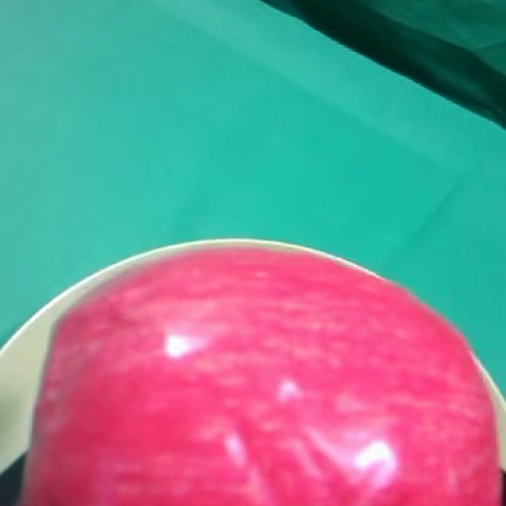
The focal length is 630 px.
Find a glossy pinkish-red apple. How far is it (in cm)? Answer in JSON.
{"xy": [265, 431], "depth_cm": 7.1}
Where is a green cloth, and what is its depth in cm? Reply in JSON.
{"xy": [30, 142], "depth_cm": 30.5}
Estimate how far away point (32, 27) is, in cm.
35.7
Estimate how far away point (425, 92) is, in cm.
34.2
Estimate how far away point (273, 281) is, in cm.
8.3
